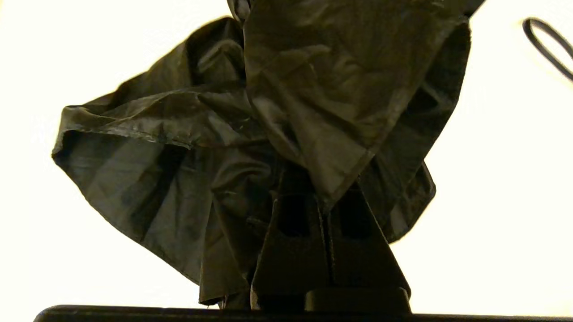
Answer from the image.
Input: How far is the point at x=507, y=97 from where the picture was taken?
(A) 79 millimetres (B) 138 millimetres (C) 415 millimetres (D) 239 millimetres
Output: D
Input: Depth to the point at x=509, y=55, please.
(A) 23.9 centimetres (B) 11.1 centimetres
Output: A
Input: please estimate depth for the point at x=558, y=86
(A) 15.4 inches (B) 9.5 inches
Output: B
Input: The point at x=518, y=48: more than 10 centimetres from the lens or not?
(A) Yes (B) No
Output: A
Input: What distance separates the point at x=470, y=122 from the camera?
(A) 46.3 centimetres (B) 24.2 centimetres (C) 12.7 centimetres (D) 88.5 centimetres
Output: B
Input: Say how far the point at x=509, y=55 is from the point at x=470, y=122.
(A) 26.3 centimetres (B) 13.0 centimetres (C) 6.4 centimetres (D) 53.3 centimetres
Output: C
